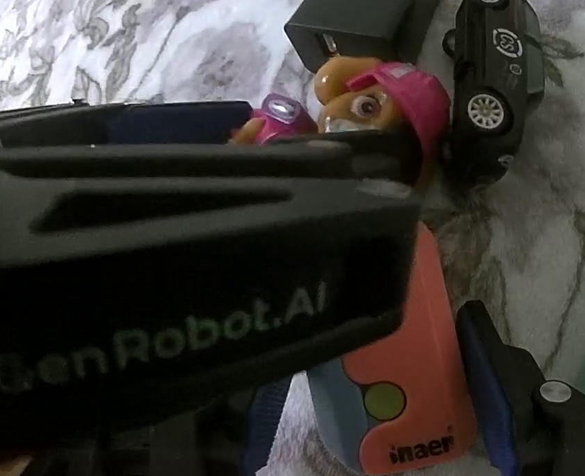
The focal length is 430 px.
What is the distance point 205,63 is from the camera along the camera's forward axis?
0.597 ft

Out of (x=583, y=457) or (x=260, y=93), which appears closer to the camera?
(x=583, y=457)

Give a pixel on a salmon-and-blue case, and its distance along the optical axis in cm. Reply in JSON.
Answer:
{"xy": [409, 370], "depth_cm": 9.9}

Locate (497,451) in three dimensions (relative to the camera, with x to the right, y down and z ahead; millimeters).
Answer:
(39, 45, 71)

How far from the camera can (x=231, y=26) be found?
0.594 ft

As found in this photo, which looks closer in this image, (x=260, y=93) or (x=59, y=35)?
(x=260, y=93)

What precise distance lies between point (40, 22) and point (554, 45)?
37.2 cm

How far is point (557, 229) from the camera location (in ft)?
0.362

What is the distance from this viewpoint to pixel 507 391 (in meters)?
0.074

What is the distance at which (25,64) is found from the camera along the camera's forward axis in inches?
10.70

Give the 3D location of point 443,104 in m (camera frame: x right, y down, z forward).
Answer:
(0.040, -0.036, 0.106)

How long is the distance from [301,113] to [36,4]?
34.8 centimetres

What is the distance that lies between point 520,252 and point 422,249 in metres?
0.034

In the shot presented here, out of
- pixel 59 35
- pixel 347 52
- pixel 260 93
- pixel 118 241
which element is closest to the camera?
pixel 118 241

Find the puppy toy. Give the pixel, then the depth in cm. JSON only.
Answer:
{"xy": [367, 107], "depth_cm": 11.0}

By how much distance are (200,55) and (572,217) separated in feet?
0.558

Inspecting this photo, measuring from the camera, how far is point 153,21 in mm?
209

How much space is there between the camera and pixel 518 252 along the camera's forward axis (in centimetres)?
11.5

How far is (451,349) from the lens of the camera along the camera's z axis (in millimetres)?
100
